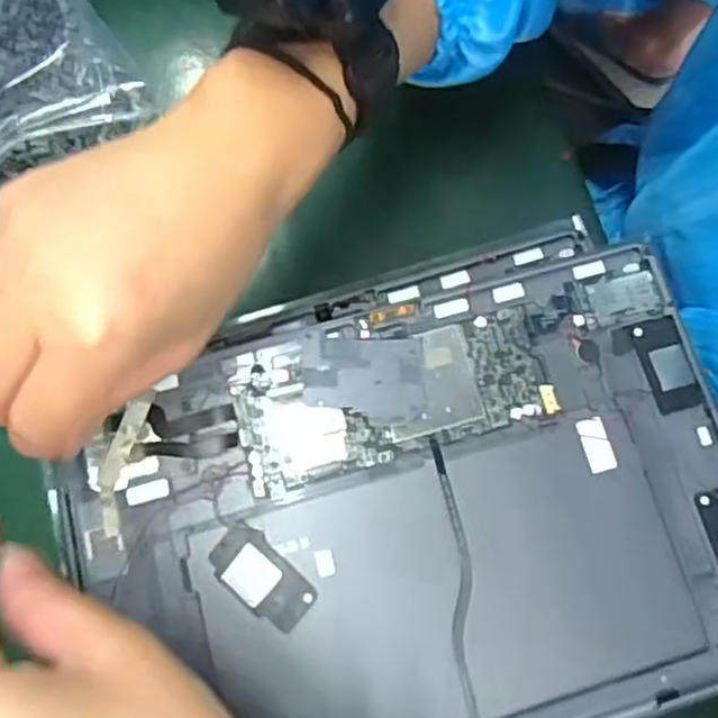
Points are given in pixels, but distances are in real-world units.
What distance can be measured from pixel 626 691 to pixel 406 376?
137mm

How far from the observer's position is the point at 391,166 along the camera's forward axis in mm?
406

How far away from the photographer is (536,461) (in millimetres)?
304

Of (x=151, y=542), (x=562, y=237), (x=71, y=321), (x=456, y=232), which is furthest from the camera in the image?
(x=456, y=232)

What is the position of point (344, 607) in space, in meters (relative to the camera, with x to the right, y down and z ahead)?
(-0.005, 0.088, 0.295)

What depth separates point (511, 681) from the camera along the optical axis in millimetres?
294

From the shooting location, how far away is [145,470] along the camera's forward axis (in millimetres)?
294

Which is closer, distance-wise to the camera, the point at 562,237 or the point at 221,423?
the point at 221,423

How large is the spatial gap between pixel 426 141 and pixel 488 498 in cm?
20.0

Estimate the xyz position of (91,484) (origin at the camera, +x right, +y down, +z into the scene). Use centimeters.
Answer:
(-10.2, 4.5, 29.5)

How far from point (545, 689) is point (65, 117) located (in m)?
0.32

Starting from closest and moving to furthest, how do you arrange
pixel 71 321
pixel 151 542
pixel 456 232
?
1. pixel 71 321
2. pixel 151 542
3. pixel 456 232

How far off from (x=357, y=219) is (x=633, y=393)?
0.18 metres

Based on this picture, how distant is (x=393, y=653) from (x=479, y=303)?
135 mm

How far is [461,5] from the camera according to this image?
0.27 meters

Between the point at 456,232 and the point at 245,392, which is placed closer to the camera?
the point at 245,392

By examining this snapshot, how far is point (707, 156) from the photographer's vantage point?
28.6 centimetres

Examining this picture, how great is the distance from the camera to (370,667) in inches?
11.49

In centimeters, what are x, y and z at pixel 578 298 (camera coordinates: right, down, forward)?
(9.2, -2.8, 31.2)

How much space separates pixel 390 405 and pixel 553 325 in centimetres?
7.6

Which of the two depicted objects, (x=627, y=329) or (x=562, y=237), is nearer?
(x=627, y=329)

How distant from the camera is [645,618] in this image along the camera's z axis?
0.985 feet

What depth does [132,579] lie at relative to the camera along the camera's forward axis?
0.944 feet
